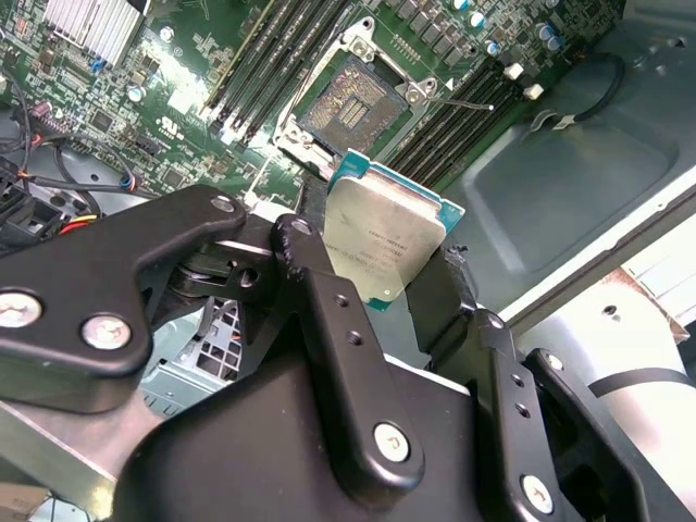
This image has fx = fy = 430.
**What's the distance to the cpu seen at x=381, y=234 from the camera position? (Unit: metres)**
0.145 m

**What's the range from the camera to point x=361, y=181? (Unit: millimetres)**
138 mm

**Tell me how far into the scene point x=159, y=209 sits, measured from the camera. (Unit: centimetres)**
9.3 cm

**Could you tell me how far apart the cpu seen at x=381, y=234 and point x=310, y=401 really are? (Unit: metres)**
0.082 m

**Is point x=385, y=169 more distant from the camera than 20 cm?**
No

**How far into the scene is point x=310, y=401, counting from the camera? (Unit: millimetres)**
71 mm

